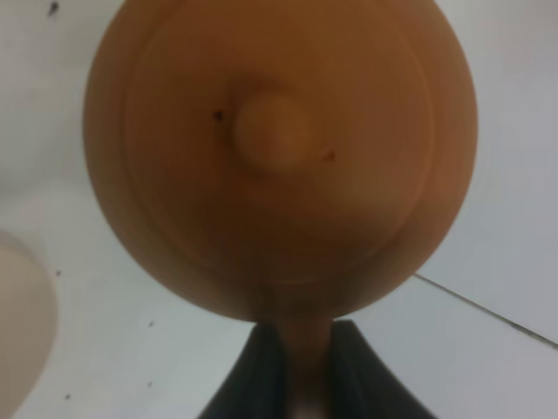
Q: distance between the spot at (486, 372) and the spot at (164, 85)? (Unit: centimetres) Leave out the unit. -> 45.1
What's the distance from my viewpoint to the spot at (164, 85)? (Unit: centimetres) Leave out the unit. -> 14.3
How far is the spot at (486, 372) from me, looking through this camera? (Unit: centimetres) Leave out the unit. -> 49.3
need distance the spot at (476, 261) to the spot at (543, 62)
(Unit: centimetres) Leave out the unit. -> 17.1
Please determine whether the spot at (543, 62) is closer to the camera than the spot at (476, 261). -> Yes
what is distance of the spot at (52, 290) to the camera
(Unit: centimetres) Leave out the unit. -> 22.3
